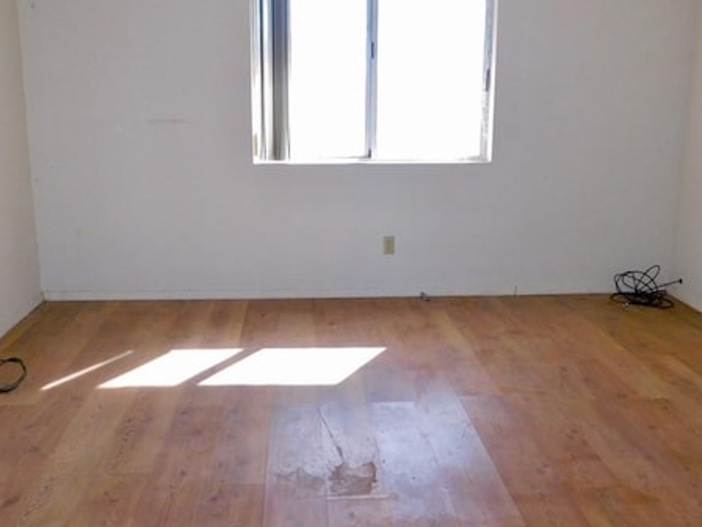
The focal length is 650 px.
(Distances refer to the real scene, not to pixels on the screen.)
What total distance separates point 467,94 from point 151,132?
1951 mm

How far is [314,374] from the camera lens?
3042 mm

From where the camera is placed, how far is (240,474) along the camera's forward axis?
7.35ft

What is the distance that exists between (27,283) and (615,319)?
3.44 metres

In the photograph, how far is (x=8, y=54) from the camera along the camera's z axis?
3.49m

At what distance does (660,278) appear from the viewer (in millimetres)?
4285

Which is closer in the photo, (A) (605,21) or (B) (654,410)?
(B) (654,410)

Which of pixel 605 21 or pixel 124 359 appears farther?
pixel 605 21

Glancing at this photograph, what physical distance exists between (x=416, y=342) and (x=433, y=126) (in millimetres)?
1434

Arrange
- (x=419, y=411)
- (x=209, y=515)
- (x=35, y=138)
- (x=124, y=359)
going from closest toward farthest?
(x=209, y=515), (x=419, y=411), (x=124, y=359), (x=35, y=138)

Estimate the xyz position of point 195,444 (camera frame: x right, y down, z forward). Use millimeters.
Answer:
(-581, 671, 2424)

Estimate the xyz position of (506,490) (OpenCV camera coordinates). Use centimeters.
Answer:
(51, 74, 218)

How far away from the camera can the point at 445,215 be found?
4088mm

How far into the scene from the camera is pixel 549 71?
12.9 feet

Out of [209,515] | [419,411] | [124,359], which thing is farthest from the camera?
[124,359]

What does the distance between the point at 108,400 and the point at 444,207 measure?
228 cm

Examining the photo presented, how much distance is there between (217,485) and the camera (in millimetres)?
2178

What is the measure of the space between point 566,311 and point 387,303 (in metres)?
1.07

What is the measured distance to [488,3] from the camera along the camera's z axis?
12.8 feet

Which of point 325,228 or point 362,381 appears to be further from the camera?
point 325,228

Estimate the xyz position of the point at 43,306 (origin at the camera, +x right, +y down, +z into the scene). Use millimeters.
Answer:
(-1878, 262, 3910)

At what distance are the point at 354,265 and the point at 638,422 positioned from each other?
1957 mm

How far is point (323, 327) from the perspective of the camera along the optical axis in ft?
12.0
